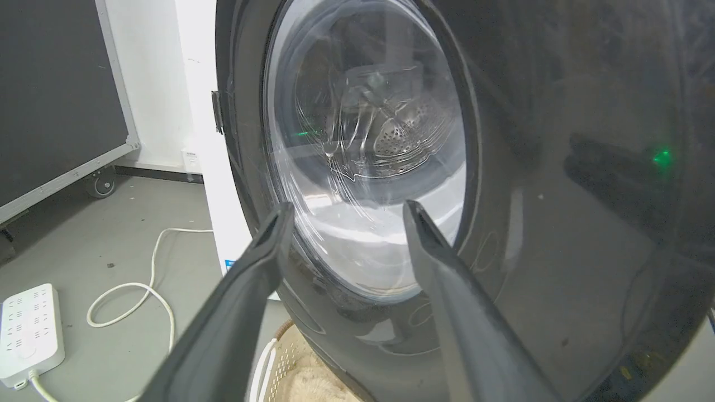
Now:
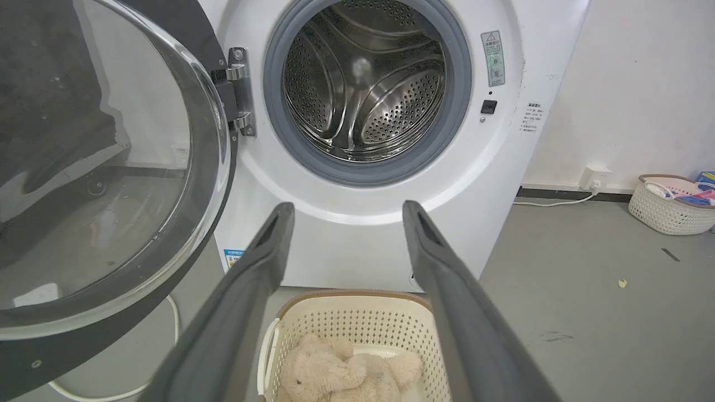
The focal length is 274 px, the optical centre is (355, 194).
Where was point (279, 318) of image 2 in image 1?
[276, 339]
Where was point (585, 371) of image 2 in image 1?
out of view
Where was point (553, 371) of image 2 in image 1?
out of view
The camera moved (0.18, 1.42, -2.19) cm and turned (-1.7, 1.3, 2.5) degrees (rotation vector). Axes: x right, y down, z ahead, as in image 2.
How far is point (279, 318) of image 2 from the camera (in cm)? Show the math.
In image 1: (276, 339)
Lens distortion: small
With the camera's turn undone = (276, 339) rotated by (1.7, -1.3, -2.5) degrees = (277, 333)
Parallax in y = 333 - 318 = 15 px
Pixels from centre = 333 - 194 = 139 px
Depth = (focal length × move down - pixels from centre × move ahead) / parallax = (274 × 1.42 - 139 × (-2.19)) / 15 = (389.08 - (-304.41)) / 15 = 693.49 / 15 = 46.2 cm
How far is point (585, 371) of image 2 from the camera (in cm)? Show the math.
In image 1: out of view, so can't triangulate
Estimated depth ≈ 55.4 cm
